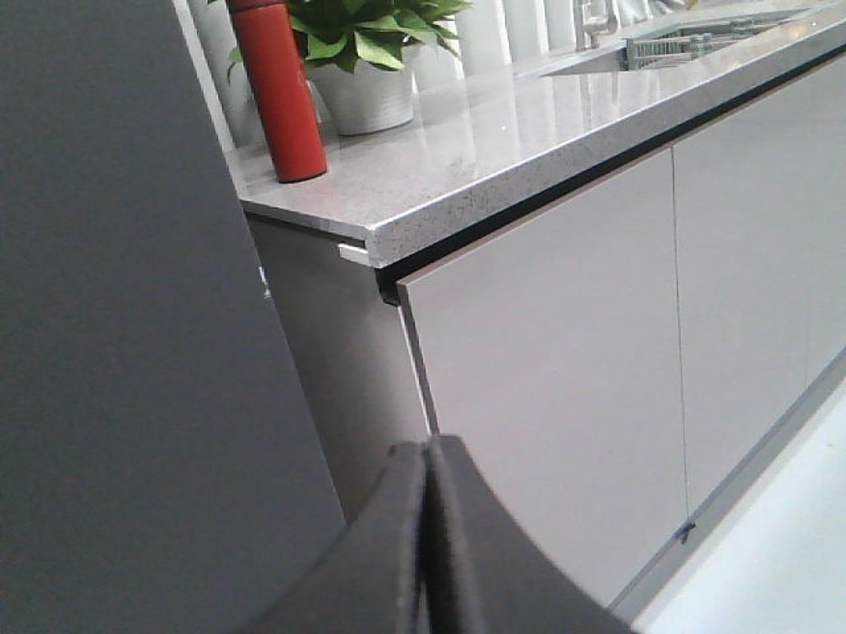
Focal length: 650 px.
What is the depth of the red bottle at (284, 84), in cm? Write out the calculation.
Actual size ≈ 6.7 cm
Edges: (254, 93), (306, 79)
Size in pixels = sqrt((306 - 254)^2 + (93 - 79)^2) = 54 px
Depth = focal length * actual size / size in pixels = 650 * 6.7 / 54 = 80.6 cm
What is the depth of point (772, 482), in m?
1.412
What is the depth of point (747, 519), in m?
1.340
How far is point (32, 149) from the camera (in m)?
0.374
